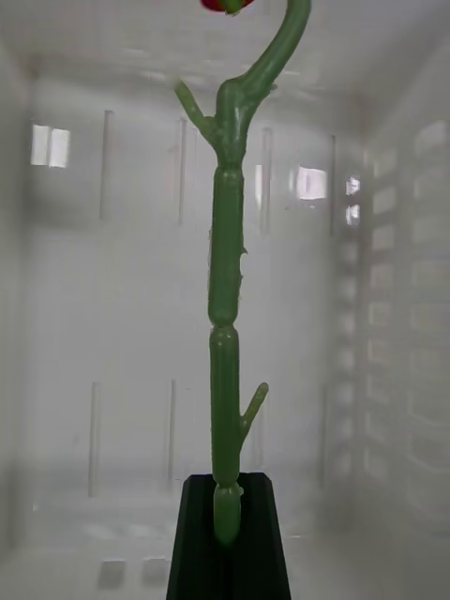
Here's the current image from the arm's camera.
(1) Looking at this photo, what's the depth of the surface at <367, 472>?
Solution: The depth is 25.1 centimeters.
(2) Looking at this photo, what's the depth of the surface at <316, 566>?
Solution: The depth is 23.4 centimeters.
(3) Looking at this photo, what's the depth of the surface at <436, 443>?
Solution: The depth is 19.3 centimeters.
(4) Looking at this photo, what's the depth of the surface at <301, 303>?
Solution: The depth is 25.6 centimeters.
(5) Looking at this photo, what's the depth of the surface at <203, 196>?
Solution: The depth is 24.6 centimeters.
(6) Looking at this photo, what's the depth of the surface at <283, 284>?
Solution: The depth is 25.4 centimeters.
